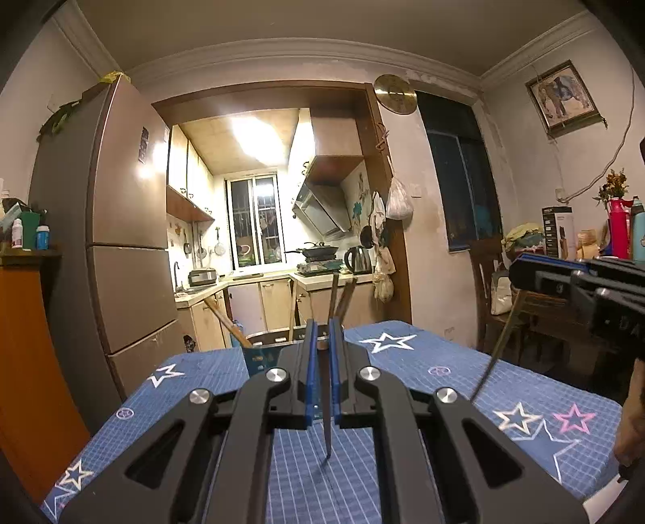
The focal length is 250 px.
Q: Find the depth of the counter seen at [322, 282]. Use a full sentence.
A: From where the picture was taken, the counter seen at [322, 282] is about 1.63 meters away.
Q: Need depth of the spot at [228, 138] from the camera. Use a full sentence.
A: From the lens, the spot at [228, 138] is about 2.26 meters away.
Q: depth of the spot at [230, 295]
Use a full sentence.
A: The spot at [230, 295] has a depth from the camera of 2.87 meters.
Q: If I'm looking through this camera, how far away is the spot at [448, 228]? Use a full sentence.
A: The spot at [448, 228] lies at roughly 1.59 meters from the camera.
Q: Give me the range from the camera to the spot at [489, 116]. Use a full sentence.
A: Relative to the camera, the spot at [489, 116] sits at a depth of 1.65 meters.
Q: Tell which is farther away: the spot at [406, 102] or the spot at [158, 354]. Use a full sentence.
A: Of the spot at [406, 102] and the spot at [158, 354], the camera is farther from the spot at [406, 102].
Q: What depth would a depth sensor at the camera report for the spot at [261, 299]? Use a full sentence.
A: From the look of it, the spot at [261, 299] is 2.93 meters from the camera.
